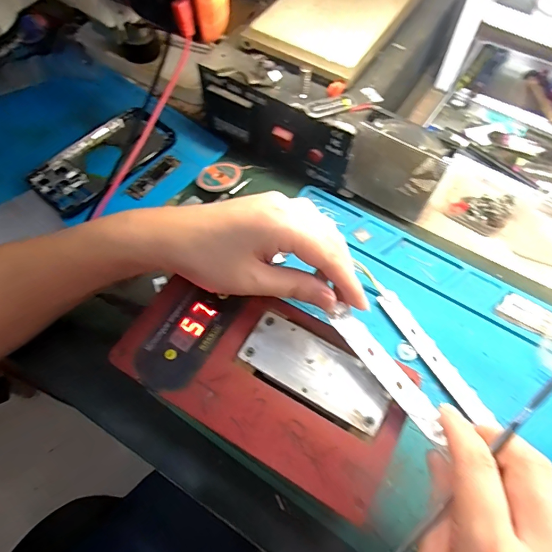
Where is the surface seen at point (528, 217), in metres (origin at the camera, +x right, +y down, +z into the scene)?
(0.243, -0.056, 0.394)

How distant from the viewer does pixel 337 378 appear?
0.881 feet

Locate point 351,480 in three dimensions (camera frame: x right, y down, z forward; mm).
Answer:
(44, 121, 242)

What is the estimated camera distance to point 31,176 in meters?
0.40

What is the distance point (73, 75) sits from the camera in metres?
0.49

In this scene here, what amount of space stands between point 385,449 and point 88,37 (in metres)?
0.53

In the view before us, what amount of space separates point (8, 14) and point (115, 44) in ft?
0.42

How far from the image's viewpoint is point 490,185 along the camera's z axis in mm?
416

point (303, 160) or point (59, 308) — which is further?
point (303, 160)

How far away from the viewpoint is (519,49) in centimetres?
52.1

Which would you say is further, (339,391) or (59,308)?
(59,308)

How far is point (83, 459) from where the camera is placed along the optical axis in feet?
3.28

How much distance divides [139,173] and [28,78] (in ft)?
0.68

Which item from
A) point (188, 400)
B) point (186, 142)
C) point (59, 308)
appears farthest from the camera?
point (186, 142)

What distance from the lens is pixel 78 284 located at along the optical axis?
0.28 metres

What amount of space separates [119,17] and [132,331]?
317 mm

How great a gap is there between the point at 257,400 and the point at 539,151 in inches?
15.61

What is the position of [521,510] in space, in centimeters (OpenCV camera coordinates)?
(11.1, 10.6, 18.6)

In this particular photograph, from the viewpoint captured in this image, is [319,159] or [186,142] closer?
[319,159]

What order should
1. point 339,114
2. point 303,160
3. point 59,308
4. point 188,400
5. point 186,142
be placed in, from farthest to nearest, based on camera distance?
point 186,142, point 303,160, point 339,114, point 59,308, point 188,400

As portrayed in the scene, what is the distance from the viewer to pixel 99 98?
478mm

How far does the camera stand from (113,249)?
0.845 feet

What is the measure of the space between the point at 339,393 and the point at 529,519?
0.372 ft
